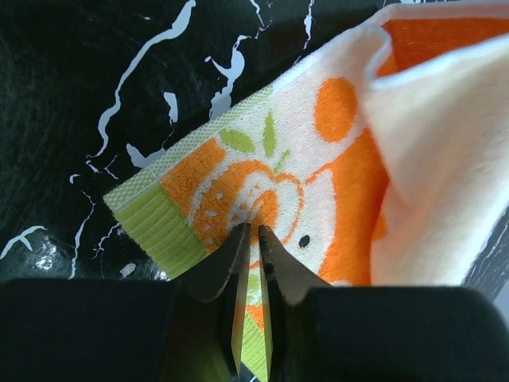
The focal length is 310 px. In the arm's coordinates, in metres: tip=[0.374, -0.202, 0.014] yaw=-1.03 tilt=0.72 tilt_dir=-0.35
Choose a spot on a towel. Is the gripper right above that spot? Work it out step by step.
Towel: at (370, 154)
Going straight down, the gripper lands at: (251, 233)
Error right in the image ≈ 0.078 m
Error up in the image ≈ 0.028 m
Image right, in the arm's axes = (cos(yaw), sin(yaw)) = (cos(-1.03), sin(-1.03)) = (0.515, -0.857)
Image up, in the arm's axes = (-sin(yaw), cos(yaw)) = (0.857, 0.515)
Move = error right × image right + error up × image up = 0.078 × (0.515, -0.857) + 0.028 × (0.857, 0.515) = (0.064, -0.052) m
Target = tip + move = (0.374, -0.202) + (0.064, -0.052) = (0.438, -0.254) m
Length of the move = √(0.064² + (-0.052)²) = 0.082 m
Lined up (within 0.02 m)? 0.082 ≥ 0.02, so no
